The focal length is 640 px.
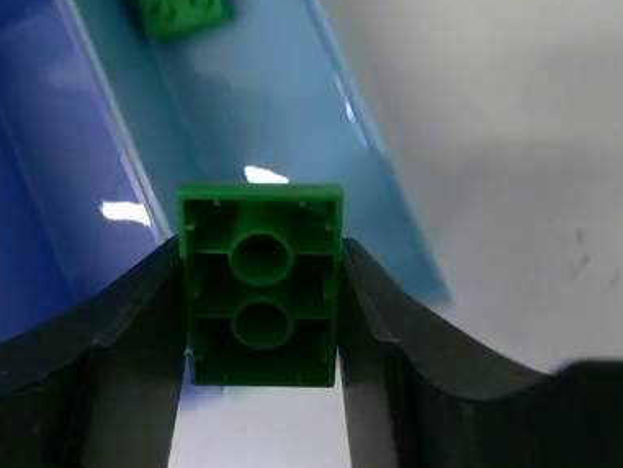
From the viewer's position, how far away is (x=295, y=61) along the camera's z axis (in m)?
0.257

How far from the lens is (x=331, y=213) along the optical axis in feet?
0.419

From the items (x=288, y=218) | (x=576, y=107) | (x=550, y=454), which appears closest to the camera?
(x=550, y=454)

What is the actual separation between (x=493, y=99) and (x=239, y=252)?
16.5 centimetres

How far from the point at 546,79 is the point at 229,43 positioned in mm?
129

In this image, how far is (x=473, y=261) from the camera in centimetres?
26.3

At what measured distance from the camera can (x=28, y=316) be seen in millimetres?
240

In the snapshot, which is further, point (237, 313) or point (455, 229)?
point (455, 229)

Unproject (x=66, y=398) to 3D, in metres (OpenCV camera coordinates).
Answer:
(-0.026, 0.017, 0.068)

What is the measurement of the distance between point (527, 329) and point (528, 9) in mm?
128

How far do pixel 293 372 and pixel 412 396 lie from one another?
0.078 metres

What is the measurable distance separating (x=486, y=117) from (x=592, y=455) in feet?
0.783

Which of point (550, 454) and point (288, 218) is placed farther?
point (288, 218)

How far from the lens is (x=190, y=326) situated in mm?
133

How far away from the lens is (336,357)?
13.8 cm

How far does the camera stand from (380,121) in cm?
26.1

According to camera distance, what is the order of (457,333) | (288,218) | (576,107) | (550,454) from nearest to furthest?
(550,454)
(457,333)
(288,218)
(576,107)

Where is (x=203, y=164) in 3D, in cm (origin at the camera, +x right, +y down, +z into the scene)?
(-4.5, -2.9, 26.5)

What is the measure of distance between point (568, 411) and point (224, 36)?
0.812 ft

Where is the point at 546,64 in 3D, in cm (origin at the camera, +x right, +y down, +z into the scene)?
(9.4, -6.8, 25.3)

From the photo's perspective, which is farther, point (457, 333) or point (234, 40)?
point (234, 40)

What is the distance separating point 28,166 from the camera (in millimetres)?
272

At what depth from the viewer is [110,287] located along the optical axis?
109mm
